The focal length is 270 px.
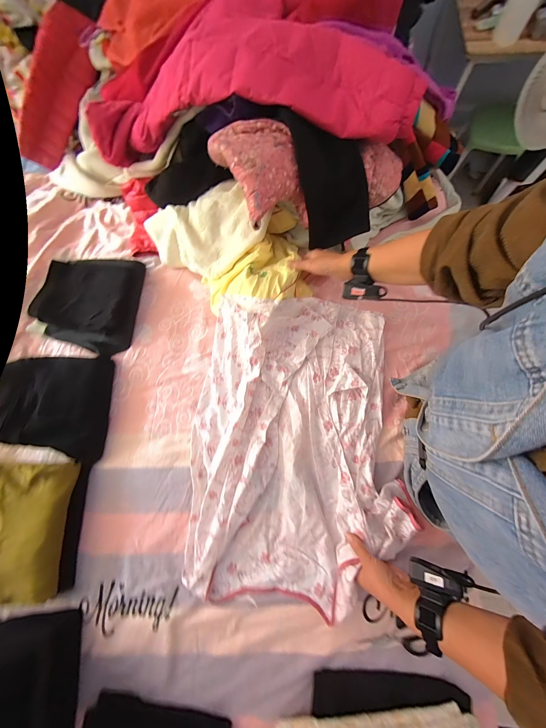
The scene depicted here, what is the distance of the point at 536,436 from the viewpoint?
17.7 centimetres

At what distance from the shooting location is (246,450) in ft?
1.893

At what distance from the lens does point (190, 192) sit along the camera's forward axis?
0.633 m

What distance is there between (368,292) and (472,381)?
0.975 ft

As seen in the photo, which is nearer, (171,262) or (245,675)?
(245,675)

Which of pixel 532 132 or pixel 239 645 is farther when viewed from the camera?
pixel 532 132

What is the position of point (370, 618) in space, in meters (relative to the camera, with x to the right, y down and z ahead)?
(0.181, 0.471, 0.492)

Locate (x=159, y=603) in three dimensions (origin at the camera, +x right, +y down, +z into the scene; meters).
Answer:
(-0.217, 0.458, 0.509)

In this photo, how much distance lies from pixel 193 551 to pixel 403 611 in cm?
37.6

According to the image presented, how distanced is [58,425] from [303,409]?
1.737 feet

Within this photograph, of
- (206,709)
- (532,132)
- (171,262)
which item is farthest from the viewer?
(532,132)

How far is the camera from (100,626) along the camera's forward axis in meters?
0.505

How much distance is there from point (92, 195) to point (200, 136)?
1.353 ft

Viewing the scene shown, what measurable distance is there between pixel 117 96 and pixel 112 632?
1127 millimetres

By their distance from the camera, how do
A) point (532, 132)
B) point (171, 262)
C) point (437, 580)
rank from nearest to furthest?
point (437, 580), point (171, 262), point (532, 132)

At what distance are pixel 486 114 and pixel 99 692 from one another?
88.17 inches

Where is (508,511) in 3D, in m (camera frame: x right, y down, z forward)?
(0.178, 0.111, 0.201)

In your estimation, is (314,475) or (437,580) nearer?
(437,580)

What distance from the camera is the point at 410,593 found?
1.354 feet

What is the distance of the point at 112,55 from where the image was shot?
616 mm

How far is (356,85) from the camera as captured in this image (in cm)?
48.2

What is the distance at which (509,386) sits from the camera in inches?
8.91

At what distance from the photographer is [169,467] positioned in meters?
0.592
